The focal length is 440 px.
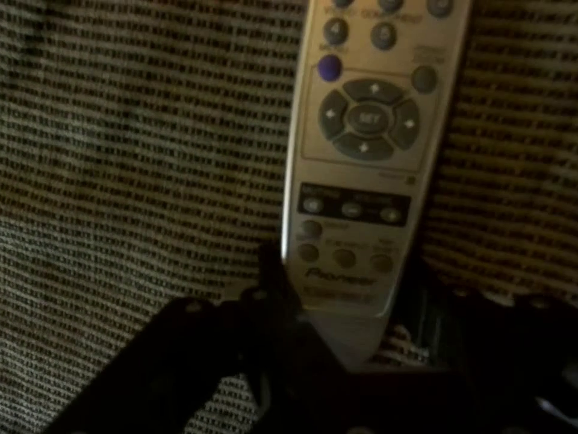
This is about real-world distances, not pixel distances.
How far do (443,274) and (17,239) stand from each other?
17.4cm

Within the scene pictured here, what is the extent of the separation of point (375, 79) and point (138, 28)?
8.8 centimetres

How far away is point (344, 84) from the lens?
0.395 ft

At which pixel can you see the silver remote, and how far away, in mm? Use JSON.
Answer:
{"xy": [365, 172], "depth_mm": 128}

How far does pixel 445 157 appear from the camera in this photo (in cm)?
14.8

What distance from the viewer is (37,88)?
0.17m

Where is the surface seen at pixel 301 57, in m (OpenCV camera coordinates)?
(0.003, -0.043, 0.121)

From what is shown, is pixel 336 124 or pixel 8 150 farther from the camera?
pixel 8 150

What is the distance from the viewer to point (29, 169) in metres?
0.18

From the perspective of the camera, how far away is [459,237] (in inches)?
6.01

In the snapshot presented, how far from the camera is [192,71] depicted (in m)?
0.15

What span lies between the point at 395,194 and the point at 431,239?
3.5 cm

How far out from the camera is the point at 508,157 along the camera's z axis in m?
0.14

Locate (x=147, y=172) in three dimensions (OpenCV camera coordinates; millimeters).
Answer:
(-55, -17, 167)

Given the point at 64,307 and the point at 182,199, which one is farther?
the point at 64,307

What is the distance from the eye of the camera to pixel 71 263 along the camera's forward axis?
18.5 cm

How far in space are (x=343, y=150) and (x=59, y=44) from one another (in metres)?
0.12
